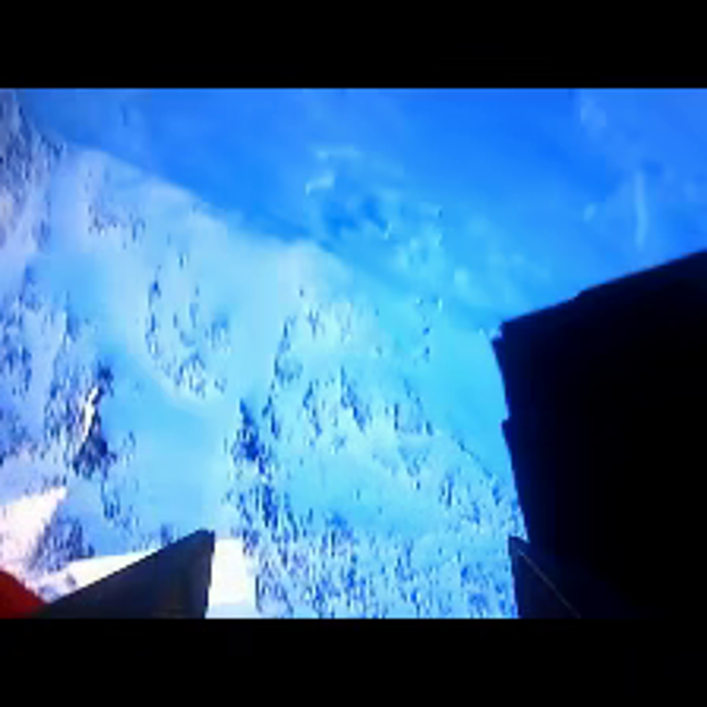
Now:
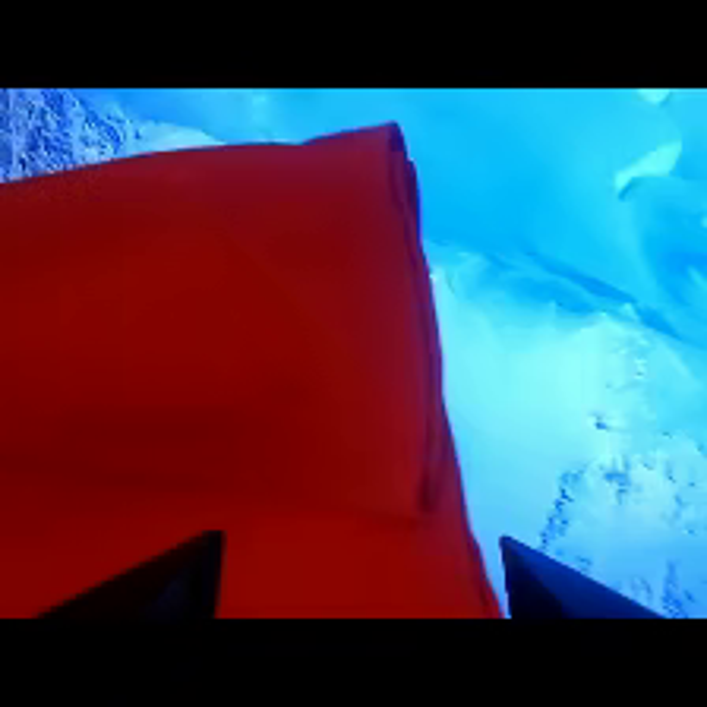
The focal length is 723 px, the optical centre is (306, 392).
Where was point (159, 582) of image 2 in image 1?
on the gripper
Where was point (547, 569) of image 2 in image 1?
on the gripper
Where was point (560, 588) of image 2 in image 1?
on the gripper
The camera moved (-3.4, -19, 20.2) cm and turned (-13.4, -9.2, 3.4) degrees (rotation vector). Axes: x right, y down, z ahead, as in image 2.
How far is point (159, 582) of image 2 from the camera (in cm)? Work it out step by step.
Same point in image 1: it moves with the camera, so can't triangulate
Depth ≈ 12.9 cm
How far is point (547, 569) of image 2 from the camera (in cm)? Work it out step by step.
Same point in image 1: it moves with the camera, so can't triangulate
Depth ≈ 14.0 cm
